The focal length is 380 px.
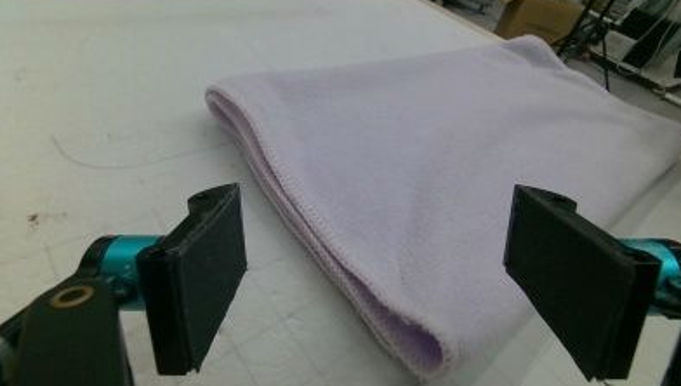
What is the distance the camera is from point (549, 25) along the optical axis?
243.9 centimetres

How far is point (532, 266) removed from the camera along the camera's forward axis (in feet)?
0.29

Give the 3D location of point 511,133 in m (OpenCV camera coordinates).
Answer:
(0.129, -0.045, 0.284)

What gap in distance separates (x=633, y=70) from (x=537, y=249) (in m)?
3.46

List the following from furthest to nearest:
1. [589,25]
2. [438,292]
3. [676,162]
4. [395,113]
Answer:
[589,25], [676,162], [395,113], [438,292]

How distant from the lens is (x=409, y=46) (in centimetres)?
39.6

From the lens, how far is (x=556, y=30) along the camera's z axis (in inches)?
96.37

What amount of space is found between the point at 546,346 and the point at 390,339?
0.07 metres

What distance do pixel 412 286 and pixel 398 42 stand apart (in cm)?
30.5

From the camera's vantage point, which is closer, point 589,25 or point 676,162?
point 676,162

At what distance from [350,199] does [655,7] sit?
3507mm

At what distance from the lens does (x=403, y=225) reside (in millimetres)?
192

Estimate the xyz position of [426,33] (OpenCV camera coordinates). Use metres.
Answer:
(0.102, -0.188, 0.443)

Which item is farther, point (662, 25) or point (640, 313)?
point (662, 25)

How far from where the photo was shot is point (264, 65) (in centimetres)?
28.4

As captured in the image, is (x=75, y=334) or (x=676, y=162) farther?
(x=676, y=162)

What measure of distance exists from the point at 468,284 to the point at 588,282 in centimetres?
10.7

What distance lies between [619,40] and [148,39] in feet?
11.01

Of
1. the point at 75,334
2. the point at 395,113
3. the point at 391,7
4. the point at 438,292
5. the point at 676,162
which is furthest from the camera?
the point at 391,7

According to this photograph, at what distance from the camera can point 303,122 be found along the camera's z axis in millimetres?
229

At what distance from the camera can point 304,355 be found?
13.2 cm

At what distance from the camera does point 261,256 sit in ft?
0.52

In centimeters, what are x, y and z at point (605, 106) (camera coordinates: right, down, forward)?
(24.9, -8.1, 35.2)
